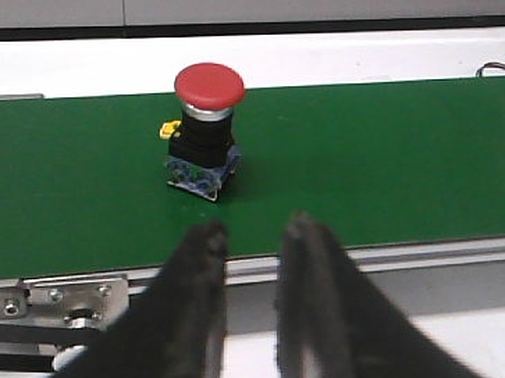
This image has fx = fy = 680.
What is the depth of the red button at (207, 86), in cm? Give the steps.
Actual size ≈ 3.8 cm
Edges: (174, 86), (244, 86)
Apparent size = 244 - 174 = 70 px
Depth = focal length · actual size / apparent size = 680 · 3.8 / 70 = 36.9 cm
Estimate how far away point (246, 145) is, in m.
0.444
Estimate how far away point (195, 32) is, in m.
0.673
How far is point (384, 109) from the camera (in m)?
0.482
